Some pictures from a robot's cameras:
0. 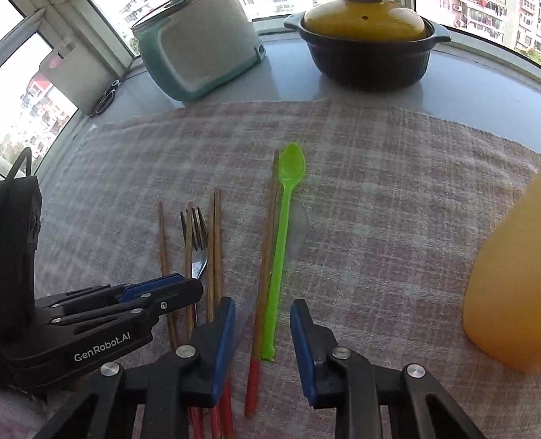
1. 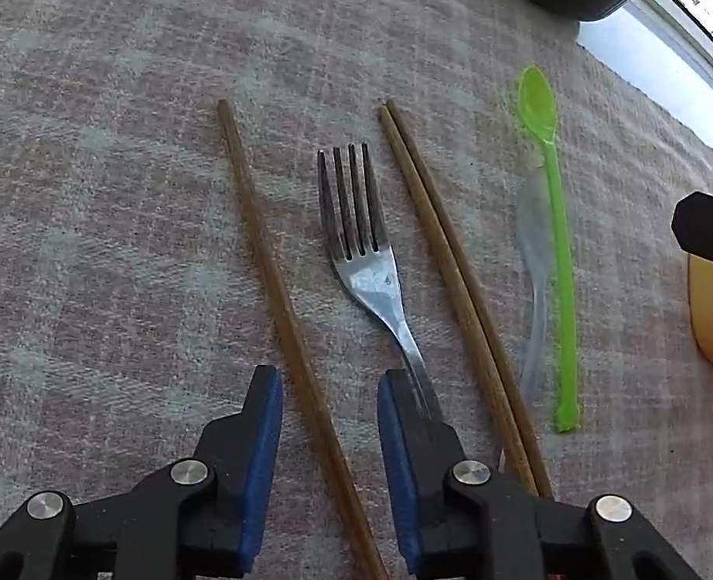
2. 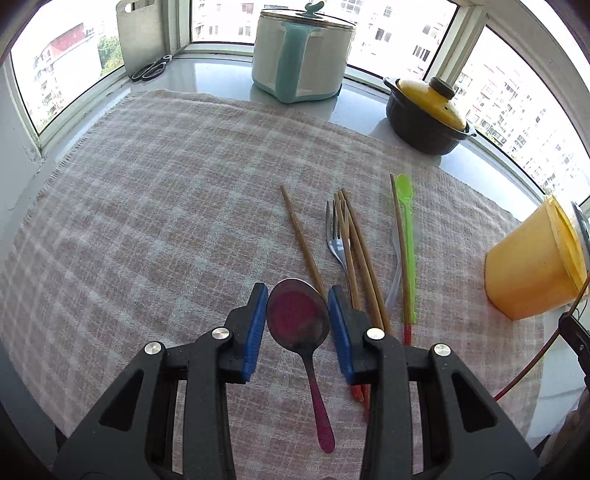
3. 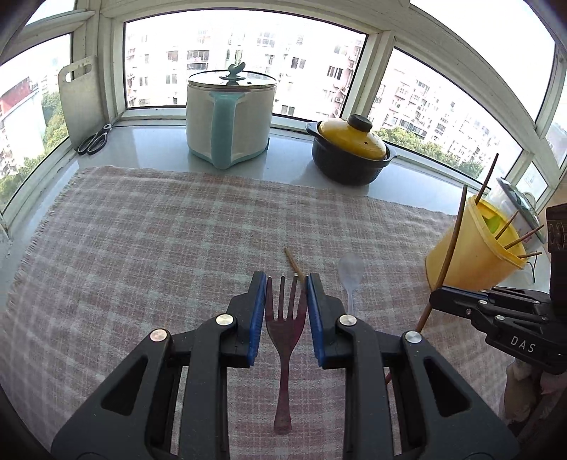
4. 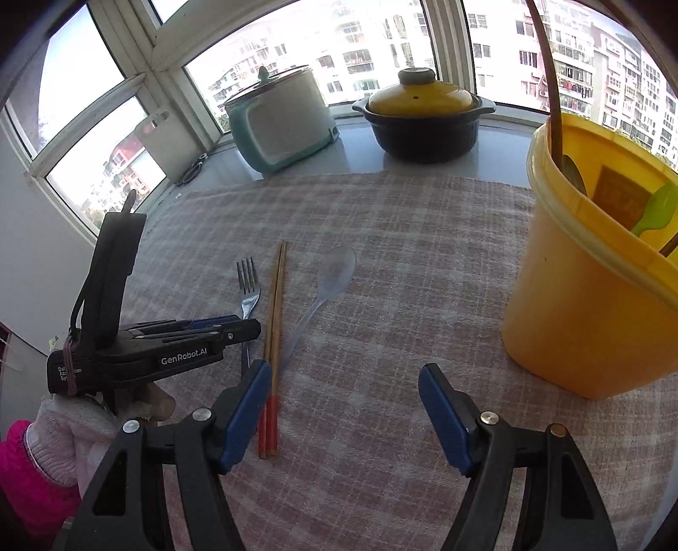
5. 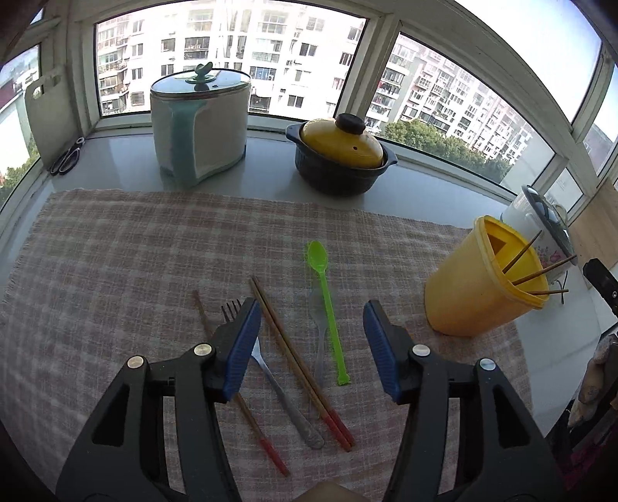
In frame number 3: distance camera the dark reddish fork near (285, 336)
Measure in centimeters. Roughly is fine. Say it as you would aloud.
Eleven centimetres.
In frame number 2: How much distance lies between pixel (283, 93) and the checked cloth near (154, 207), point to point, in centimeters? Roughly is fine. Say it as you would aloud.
Twenty-three centimetres.
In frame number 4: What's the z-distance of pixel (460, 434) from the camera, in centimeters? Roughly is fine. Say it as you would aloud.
Six centimetres.
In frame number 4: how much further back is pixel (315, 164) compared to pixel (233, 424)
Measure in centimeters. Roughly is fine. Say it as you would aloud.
Thirty-one centimetres.
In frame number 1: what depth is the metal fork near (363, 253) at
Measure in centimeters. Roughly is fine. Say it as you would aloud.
Seventeen centimetres.
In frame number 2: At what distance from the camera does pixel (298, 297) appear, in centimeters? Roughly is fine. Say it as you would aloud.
Twelve centimetres.
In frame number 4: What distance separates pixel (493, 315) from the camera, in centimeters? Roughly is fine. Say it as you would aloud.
Eighteen centimetres.
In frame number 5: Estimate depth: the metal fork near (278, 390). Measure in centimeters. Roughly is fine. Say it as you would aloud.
Twenty centimetres.
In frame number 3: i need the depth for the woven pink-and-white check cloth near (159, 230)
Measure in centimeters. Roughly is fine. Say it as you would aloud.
Twenty-six centimetres.
